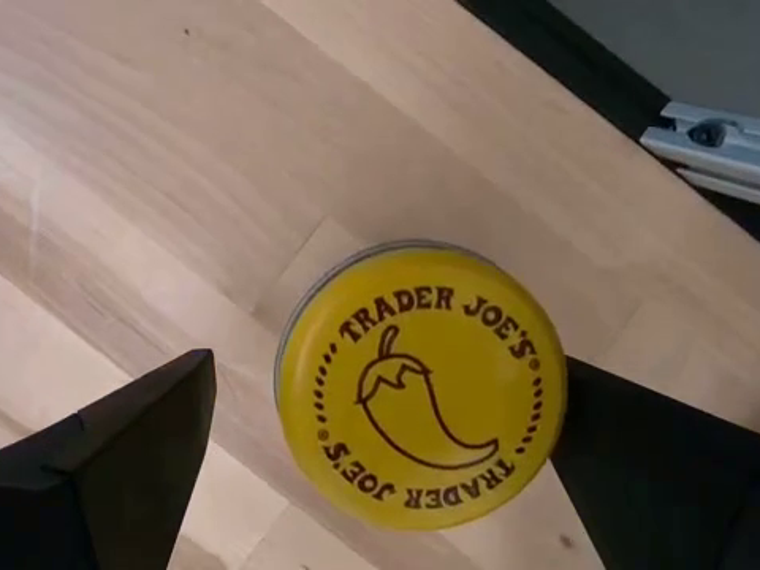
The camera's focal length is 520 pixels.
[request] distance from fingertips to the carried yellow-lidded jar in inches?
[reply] 1.1 inches.
